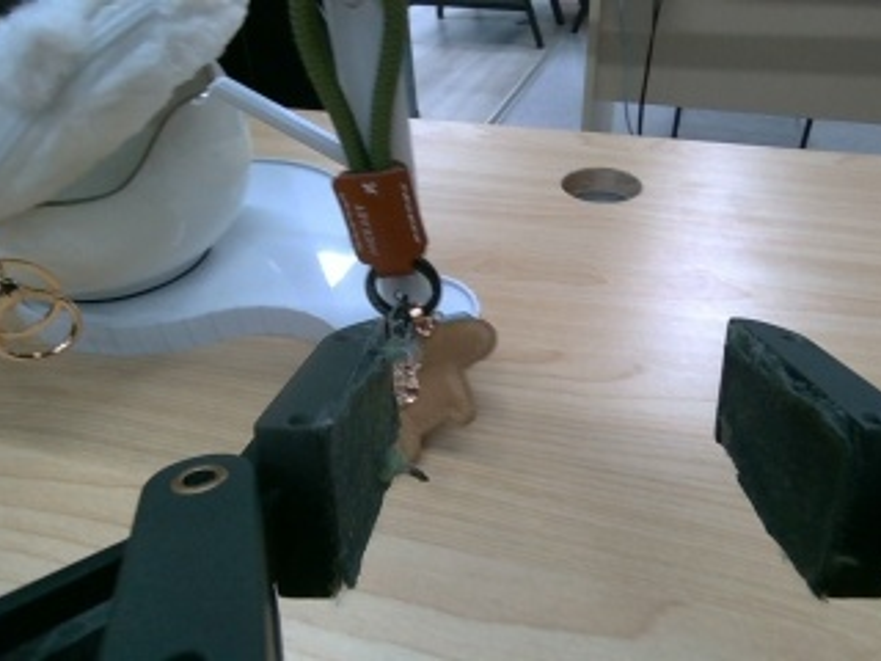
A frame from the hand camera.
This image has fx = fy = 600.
- Placing a thin print of this photo face up on a lightbox and looking down, which side would the plush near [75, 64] appear on: right or left?
= left
- Rotate the picture 90 degrees clockwise: which edge, top or bottom, is the plush now closer to?
= top
